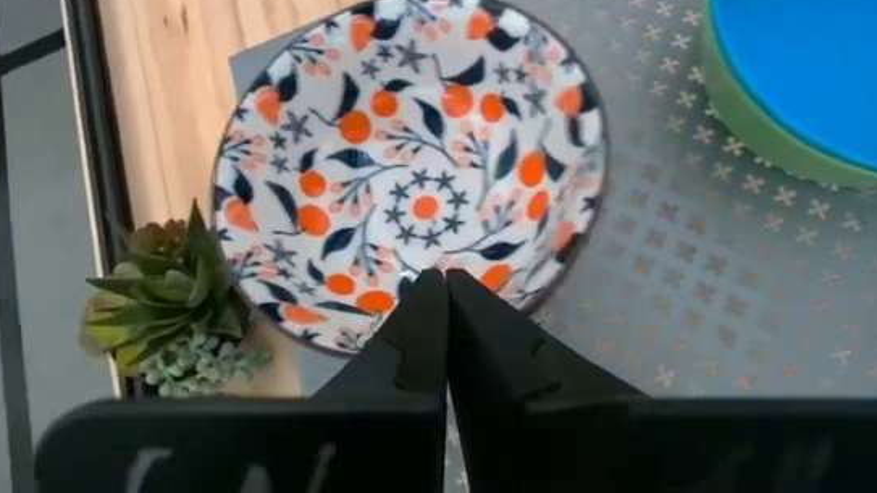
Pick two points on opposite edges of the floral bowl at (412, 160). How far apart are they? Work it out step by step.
True size ~ 11.9 cm
Opposite edges: (215, 213), (603, 115)
Size in pixels = sqrt((603 - 215)**2 + (213 - 115)**2) = 400 px
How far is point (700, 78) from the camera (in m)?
0.208
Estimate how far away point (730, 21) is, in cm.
17.5
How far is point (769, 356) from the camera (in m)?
0.182
